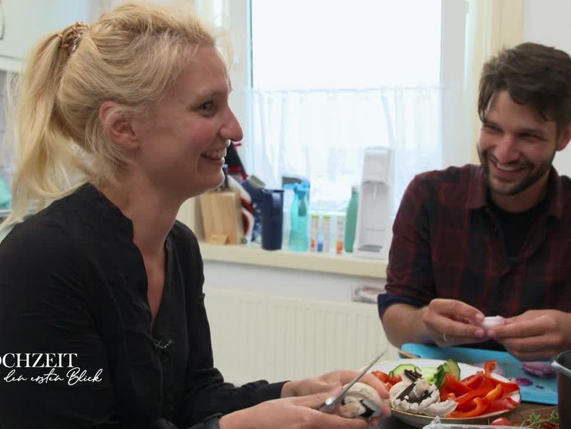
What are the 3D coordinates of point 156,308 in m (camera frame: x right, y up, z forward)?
(-0.22, -0.16, 1.14)

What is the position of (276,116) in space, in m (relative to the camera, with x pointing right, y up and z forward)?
(-0.04, 0.43, 2.88)

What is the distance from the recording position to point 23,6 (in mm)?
2827

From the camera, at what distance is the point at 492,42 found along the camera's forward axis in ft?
7.85

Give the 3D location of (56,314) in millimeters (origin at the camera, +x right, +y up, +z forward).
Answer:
(-326, -141, 929)

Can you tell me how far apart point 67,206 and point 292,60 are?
1975mm

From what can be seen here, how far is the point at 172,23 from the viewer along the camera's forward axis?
1071 mm

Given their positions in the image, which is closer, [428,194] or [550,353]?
[550,353]

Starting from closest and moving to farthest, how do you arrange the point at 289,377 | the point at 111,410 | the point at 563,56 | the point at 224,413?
the point at 111,410, the point at 224,413, the point at 563,56, the point at 289,377

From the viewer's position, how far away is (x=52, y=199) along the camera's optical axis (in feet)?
3.86

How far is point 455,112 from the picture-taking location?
2.60 m

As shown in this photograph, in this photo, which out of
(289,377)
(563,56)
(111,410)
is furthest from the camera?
(289,377)

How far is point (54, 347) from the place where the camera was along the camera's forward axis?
3.04 ft

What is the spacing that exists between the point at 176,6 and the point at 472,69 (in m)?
1.61

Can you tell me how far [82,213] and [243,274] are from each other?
5.84 feet

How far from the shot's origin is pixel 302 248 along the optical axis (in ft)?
8.89

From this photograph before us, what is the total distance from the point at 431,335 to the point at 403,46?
1.63 metres

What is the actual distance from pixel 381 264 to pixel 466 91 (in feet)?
2.44

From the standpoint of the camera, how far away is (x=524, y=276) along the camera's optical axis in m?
1.58

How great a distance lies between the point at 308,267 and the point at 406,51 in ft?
3.15

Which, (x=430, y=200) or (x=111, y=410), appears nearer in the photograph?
(x=111, y=410)

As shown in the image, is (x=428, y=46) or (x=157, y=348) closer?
(x=157, y=348)

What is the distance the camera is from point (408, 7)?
2.65 metres
